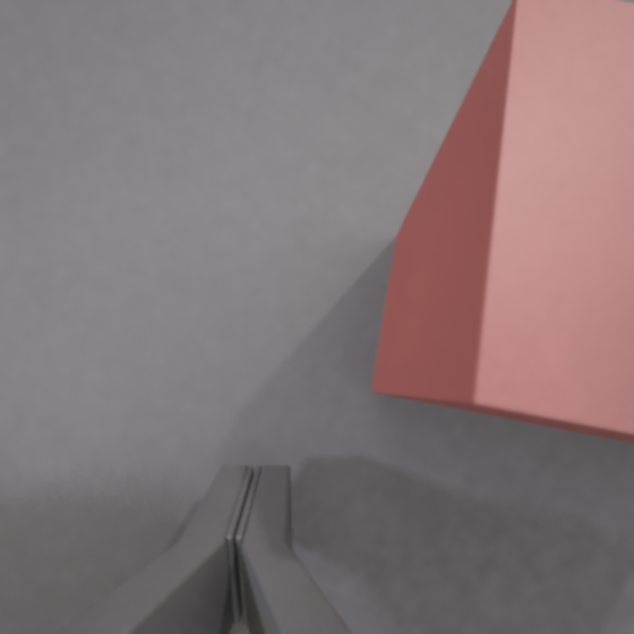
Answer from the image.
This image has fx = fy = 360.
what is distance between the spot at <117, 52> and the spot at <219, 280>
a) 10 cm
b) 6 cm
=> a
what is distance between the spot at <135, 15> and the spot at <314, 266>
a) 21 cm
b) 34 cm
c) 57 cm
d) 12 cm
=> d
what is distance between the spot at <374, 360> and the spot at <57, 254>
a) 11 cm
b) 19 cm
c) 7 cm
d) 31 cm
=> a
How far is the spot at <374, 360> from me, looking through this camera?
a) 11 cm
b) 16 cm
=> a
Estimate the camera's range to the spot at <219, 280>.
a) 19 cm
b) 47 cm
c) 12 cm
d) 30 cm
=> c
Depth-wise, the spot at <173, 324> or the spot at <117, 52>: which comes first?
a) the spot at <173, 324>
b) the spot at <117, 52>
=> a
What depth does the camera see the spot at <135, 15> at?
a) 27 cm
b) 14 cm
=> b
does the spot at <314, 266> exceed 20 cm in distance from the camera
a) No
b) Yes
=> a
